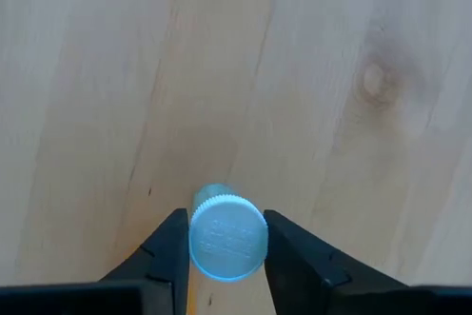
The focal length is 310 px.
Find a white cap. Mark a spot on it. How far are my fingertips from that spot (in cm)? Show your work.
Where the fingertips would meet: pixel (228, 228), depth: about 11.0 cm
White cap: pixel (227, 231), depth: about 9.4 cm
Ahead = object depth - fingertip depth = 9.4 - 11.0 = -1.6 cm
Right of the fingertips: about -0.2 cm
Down from the fingertips: about -0.2 cm
Distance = sqrt(ahead^2 + right^2 + down^2) = sqrt((-1.6)^2 + (-0.2)^2 + (-0.2)^2) = 1.6 cm
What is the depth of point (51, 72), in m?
0.148
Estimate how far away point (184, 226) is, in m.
0.091
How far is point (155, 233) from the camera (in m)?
0.085
